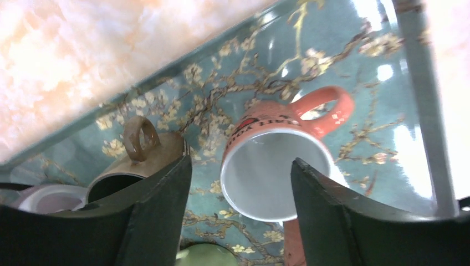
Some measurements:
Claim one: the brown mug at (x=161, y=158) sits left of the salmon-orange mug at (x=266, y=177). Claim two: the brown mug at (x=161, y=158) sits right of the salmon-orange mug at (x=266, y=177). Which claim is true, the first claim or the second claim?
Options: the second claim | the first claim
the first claim

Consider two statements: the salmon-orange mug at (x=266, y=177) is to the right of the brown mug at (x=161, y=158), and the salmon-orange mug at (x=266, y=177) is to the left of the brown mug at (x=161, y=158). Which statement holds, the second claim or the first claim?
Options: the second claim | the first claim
the first claim

